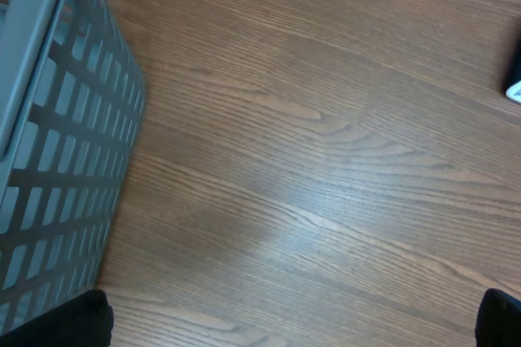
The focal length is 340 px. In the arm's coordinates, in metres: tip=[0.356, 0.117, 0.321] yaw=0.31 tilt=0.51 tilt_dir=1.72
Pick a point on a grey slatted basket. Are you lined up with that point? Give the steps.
Grey slatted basket: at (14, 277)
Going straight down, the gripper lands at: (252, 228)
Error right in the image ≈ -0.147 m
Error up in the image ≈ -0.016 m
Image right, in the arm's axes = (cos(yaw), sin(yaw)) = (cos(0.31), sin(0.31)) = (0.952, 0.305)
Image up, in the arm's axes = (-sin(yaw), cos(yaw)) = (-0.305, 0.952)
Move = error right × image right + error up × image up = -0.147 × (0.952, 0.305) + (-0.016) × (-0.305, 0.952) = (-0.135, -0.060) m
Target = tip + move = (0.356, 0.117) + (-0.135, -0.060) = (0.221, 0.057) m
Distance to move = √((-0.135)² + (-0.060)²) = 0.148 m
Lined up (within 0.02 m)? 0.148 ≥ 0.02, so no
